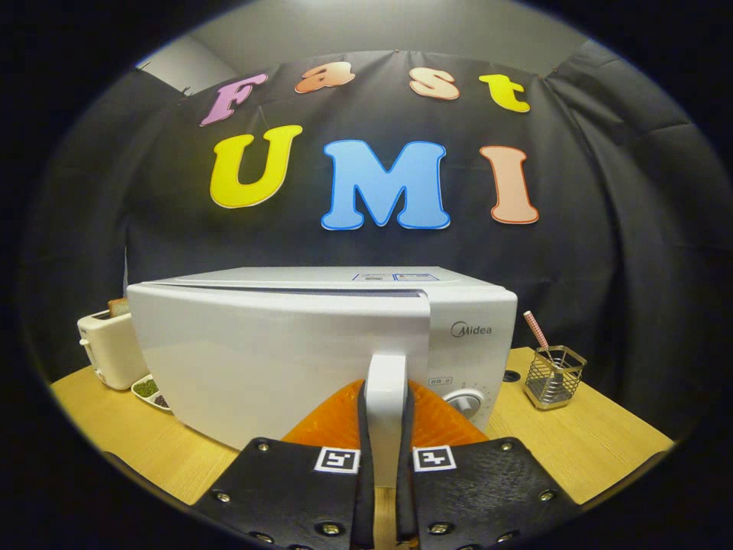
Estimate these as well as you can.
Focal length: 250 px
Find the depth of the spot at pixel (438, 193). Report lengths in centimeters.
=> 59.7 centimeters
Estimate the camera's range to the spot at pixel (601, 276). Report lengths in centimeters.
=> 51.0 centimeters
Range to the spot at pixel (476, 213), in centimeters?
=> 59.5 centimeters
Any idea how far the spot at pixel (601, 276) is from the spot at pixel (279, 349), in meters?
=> 0.849 meters
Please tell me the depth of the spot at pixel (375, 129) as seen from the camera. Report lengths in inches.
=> 23.7 inches
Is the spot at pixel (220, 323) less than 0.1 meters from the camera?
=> No
